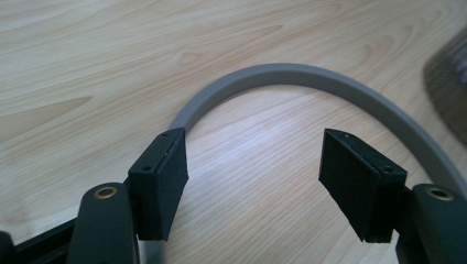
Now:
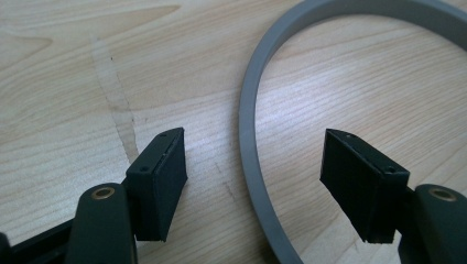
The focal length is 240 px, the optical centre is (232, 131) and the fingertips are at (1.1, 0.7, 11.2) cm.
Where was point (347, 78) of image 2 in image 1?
[260, 149]
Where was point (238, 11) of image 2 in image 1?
[151, 95]
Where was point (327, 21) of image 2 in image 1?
[238, 96]
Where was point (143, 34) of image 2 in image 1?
[49, 132]
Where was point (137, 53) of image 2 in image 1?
[41, 153]
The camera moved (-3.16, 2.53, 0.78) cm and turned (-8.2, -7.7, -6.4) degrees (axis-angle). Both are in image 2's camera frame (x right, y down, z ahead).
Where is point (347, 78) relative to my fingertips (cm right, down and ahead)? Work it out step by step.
Same point in image 1: (260, 149)
Lens distortion: small
Corrected for the turn = (260, 149) rotated by (8.2, 7.7, 6.4) degrees = (293, 120)
Shift in x = 293 − 347 = -54 px
Pixels from centre = 293 − 232 = 61 px
Depth = (focal length × move right − pixels from centre × move ahead) / shift = (240 × (-3.16) − 61 × 0.78) / (-54) = (-758.4 − 47.58) / (-54) = -805.98 / (-54) = 14.9 cm
Right of the camera = (x − centre x) × depth / focal length = (347 − 232) × 14.9 / 240 = 7.1 cm
Down from the camera = (y − centre y) × depth / focal length = (78 − 131) × 14.9 / 240 = -3.3 cm
Offset = (right, down, depth) − fingertips = (7.1, -3.3, 14.9) − (1.1, 0.7, 11.2) = (6.0, -4.0, 3.7) cm
Between the fingers? no
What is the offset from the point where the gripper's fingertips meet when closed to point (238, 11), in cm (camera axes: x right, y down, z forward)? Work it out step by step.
Same point in image 1: (151, 95)
Lens distortion: small
Corrected for the turn = (151, 95) rotated by (8.2, 7.7, 6.4) degrees = (190, 54)
Shift in x = 190 − 238 = -48 px
Pixels from centre = 190 − 232 = -42 px
Depth = (focal length × move right − pixels from centre × move ahead) / shift = (240 × (-3.16) − (-42) × 0.78) / (-48) = (-758.4 − (-32.76)) / (-48) = -725.64 / (-48) = 15.1 cm
Right of the camera = (x − centre x) × depth / focal length = (238 − 232) × 15.1 / 240 = 0.4 cm
Down from the camera = (y − centre y) × depth / focal length = (11 − 131) × 15.1 / 240 = -7.5 cm
Offset = (right, down, depth) − fingertips = (0.4, -7.5, 15.1) − (1.1, 0.7, 11.2) = (-0.7, -8.2, 3.9) cm
Between the fingers? no
